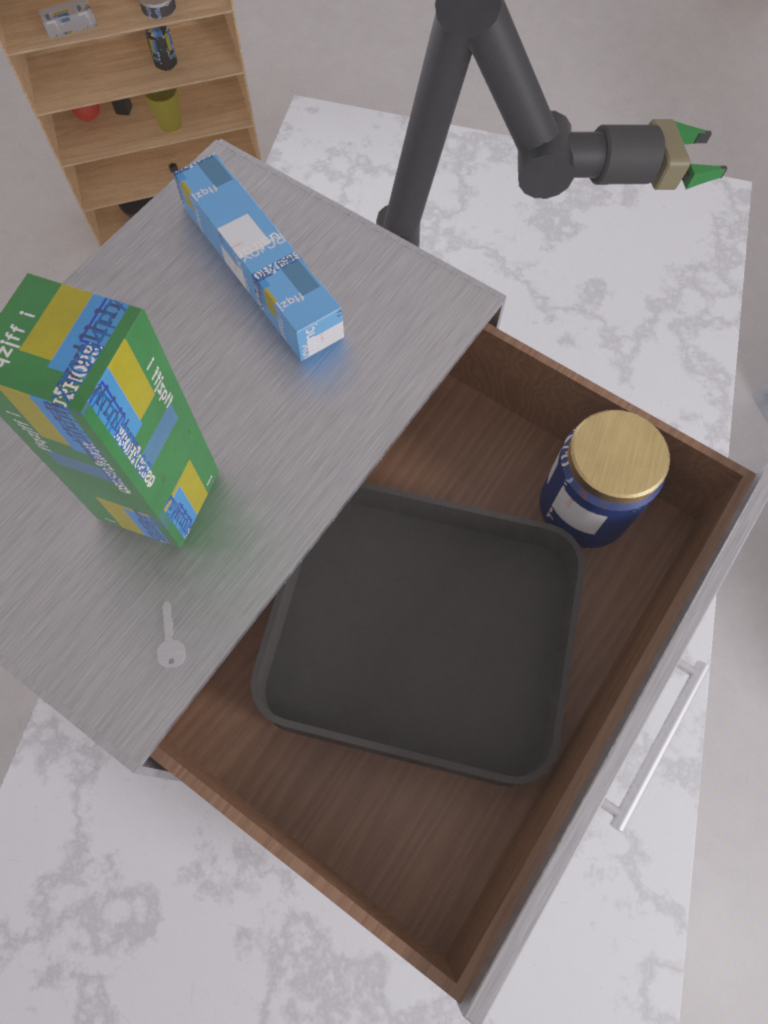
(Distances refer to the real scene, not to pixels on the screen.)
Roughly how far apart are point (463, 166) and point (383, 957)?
4.325ft

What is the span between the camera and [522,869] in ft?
1.63

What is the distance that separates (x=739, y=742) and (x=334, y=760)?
1.55 meters

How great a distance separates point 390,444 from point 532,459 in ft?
0.65

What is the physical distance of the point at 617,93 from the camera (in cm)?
267.0

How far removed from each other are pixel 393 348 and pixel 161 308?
0.20m

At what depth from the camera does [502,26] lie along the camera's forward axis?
0.80m

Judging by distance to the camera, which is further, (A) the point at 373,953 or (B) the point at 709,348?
(B) the point at 709,348

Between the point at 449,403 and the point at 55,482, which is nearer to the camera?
the point at 55,482

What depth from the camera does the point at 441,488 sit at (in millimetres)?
711

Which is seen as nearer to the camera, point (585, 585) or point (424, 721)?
point (424, 721)

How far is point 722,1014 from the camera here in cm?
160.2

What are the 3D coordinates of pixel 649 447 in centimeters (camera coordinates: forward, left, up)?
(59.8, -21.5, 5.2)

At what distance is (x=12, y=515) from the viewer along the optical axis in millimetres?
559

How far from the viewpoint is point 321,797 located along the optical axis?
1.986ft

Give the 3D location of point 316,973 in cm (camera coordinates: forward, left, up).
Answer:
(90.7, 8.3, -56.6)

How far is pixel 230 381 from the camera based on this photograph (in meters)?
0.60
